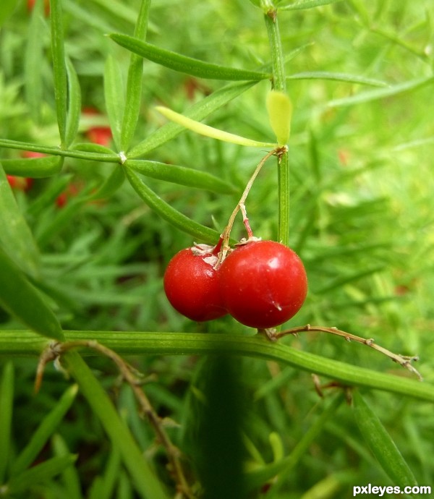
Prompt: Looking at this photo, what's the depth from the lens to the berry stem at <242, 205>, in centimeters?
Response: 8.0 centimeters.

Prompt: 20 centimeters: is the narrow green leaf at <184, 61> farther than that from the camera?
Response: No.

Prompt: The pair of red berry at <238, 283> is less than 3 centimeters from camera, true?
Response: No.

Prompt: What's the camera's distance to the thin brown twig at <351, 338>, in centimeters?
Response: 8.7 centimeters.

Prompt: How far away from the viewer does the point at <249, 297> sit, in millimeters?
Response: 75 millimeters.

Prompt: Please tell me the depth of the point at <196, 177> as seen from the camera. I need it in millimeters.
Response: 78 millimeters.

